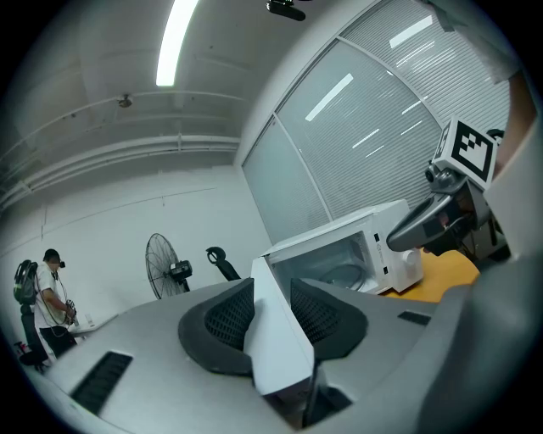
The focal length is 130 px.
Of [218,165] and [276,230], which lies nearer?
[276,230]

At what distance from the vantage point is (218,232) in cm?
171.9

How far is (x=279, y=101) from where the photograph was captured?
44.87 inches

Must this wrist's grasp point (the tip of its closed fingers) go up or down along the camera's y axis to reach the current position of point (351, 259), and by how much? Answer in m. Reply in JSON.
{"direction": "down", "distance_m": 0.135}

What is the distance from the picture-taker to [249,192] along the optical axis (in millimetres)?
2038

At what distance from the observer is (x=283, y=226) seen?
1.611 metres

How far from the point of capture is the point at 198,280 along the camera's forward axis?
140.0 centimetres

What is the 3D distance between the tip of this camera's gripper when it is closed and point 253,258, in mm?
1796

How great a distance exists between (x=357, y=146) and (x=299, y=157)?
1.817ft

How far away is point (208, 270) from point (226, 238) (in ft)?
1.629

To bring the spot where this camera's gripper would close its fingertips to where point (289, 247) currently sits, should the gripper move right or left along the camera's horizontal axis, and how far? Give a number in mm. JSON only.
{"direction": "right", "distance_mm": 41}

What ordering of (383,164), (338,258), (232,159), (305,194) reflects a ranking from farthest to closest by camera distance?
1. (232,159)
2. (305,194)
3. (383,164)
4. (338,258)

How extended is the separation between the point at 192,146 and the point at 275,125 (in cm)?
122.8

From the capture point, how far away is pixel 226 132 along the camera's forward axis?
7.079 feet

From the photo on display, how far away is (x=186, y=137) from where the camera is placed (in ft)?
4.547

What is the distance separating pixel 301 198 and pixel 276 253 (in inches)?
40.61

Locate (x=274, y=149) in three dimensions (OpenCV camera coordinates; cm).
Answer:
(2.5, -79.6, 142.7)

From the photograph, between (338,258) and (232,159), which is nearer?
(338,258)

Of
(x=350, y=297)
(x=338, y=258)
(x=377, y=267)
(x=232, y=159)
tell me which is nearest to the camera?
(x=350, y=297)

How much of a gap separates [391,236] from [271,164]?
5.111 feet

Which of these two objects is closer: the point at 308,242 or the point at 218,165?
the point at 308,242

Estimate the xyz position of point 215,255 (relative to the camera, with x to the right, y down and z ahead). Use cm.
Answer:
(-54.2, 37.8, 115.0)

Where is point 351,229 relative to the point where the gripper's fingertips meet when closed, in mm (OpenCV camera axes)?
(202, -19, 199)

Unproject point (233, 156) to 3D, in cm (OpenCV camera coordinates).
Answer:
(-70.4, -109.9, 217.2)

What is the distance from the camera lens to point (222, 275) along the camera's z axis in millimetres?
1547

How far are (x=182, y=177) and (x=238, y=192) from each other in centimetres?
93.7

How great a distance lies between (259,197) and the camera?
1.889 metres
